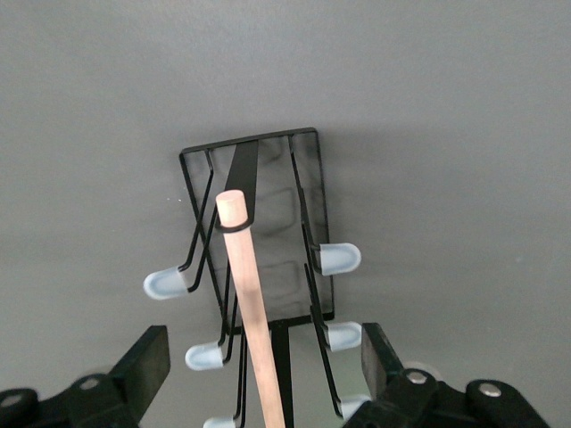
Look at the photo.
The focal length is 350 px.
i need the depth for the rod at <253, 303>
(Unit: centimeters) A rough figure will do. ~19 centimeters.
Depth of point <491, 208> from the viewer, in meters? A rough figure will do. ~0.37 meters.
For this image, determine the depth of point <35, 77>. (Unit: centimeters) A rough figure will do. ~29 centimeters.
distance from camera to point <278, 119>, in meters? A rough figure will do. ~0.32 meters.
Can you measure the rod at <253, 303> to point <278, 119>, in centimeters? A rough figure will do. ~19 centimeters.
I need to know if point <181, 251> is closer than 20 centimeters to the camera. No.
